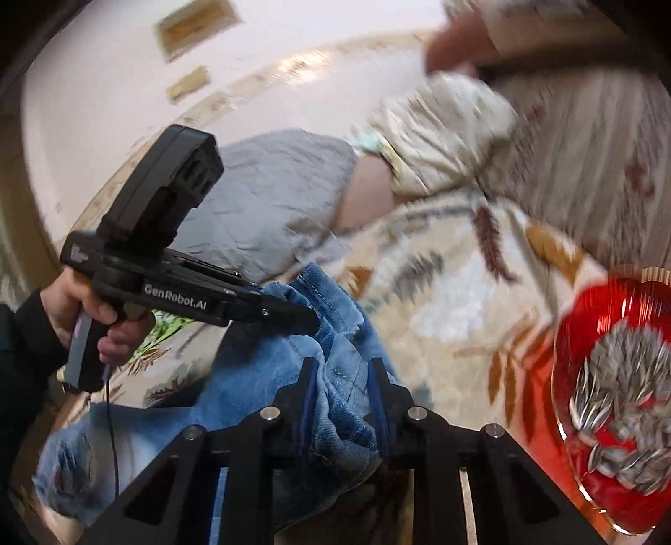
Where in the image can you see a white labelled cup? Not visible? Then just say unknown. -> unknown
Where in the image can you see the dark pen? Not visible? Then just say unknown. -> unknown
